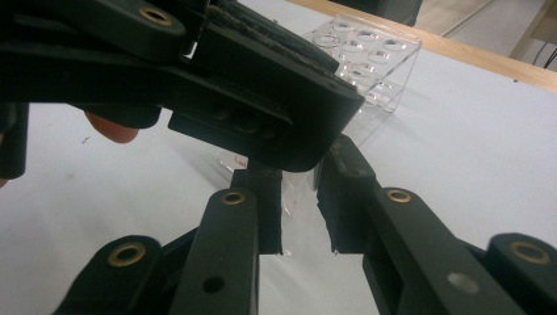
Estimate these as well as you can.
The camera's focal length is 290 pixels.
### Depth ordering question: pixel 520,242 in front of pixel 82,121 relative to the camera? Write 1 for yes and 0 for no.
1

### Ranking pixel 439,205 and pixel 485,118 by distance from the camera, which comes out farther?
pixel 485,118

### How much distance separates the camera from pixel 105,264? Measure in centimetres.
5.6

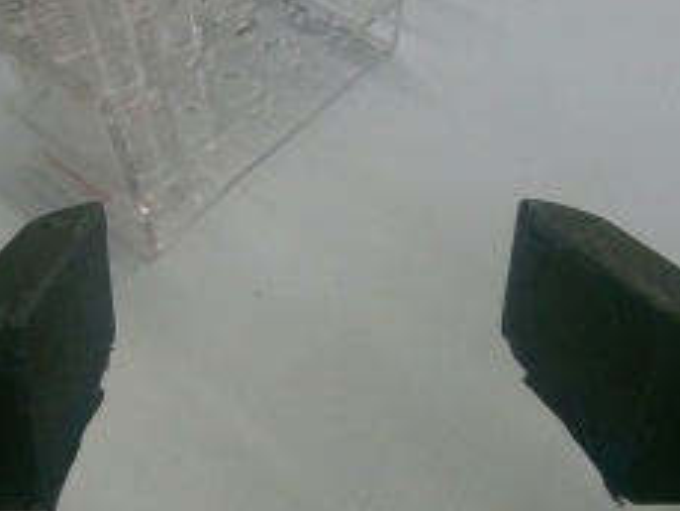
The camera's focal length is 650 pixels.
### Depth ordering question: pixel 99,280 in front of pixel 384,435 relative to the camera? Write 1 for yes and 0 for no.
1

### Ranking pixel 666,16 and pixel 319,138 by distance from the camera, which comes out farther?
pixel 666,16

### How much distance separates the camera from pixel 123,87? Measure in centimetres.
18.5

